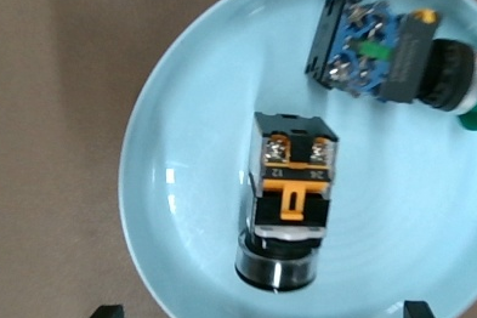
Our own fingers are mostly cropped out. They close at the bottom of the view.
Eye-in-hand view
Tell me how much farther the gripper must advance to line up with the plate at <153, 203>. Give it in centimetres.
About 4 cm along the axis.
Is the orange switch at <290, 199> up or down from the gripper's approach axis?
Move up.
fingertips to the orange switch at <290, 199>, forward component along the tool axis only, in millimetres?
Around 14 mm forward.
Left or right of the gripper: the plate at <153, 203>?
Easy: left.
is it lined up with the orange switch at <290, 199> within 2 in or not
yes
